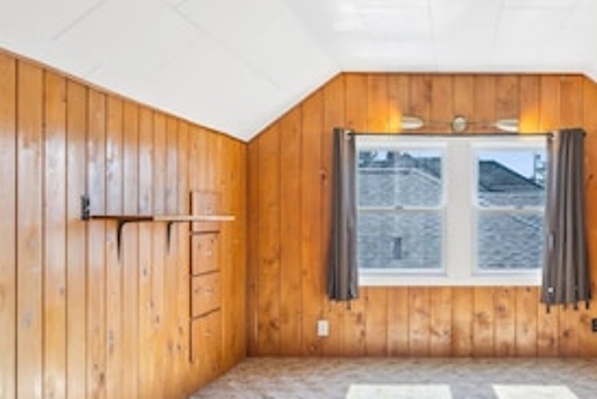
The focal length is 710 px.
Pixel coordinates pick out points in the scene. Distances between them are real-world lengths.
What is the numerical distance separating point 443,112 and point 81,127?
2990mm

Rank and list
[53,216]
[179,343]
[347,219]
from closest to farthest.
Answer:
[53,216] < [179,343] < [347,219]

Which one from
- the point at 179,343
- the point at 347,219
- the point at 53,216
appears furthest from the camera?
the point at 347,219

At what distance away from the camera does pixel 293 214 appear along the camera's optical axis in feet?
19.3

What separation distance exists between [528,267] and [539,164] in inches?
33.9

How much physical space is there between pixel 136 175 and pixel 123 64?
733 mm

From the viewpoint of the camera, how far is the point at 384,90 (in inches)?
227

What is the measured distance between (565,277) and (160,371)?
9.80ft

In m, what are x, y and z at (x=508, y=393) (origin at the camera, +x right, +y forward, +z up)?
(1.38, 4.48, -1.28)

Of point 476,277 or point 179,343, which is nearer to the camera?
point 179,343

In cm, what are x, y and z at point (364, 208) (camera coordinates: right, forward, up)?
(58, 599, -8)

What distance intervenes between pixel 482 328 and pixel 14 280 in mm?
3650

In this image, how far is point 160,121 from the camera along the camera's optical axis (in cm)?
444

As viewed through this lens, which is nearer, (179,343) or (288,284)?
(179,343)

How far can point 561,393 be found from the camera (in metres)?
4.39

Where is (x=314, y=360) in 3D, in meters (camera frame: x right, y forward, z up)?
(0.15, 5.69, -1.27)

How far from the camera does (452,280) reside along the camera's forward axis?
565 cm

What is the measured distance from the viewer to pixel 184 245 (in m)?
4.81

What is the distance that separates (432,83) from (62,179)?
10.5ft

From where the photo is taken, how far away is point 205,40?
3893mm

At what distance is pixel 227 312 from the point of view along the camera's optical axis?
18.2 ft

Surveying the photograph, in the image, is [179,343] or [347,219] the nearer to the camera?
[179,343]

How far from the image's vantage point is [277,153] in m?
5.92
